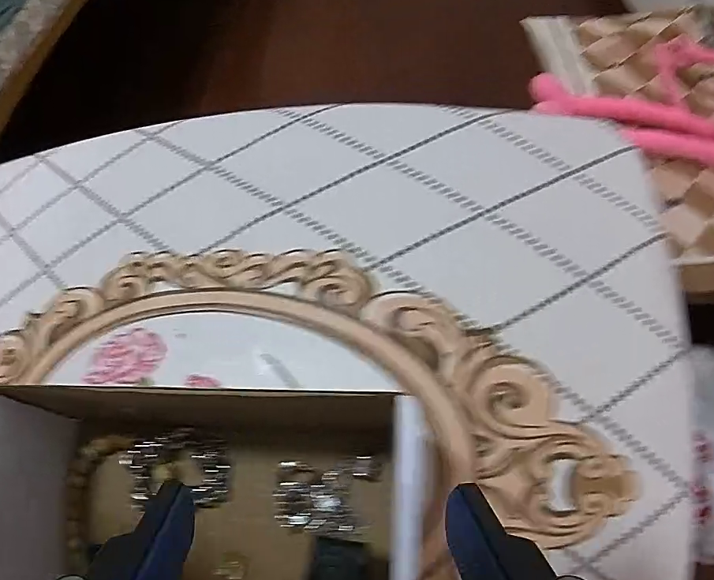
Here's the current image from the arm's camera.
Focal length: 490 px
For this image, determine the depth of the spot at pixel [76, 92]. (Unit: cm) It's 105.7cm away.
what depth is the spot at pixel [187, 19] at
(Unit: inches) Its depth is about 44.4in.
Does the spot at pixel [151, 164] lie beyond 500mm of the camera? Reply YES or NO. NO
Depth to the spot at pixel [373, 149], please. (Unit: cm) It's 27.1cm away.
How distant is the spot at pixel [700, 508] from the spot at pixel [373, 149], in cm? ~47.7cm
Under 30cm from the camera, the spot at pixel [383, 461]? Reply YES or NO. YES
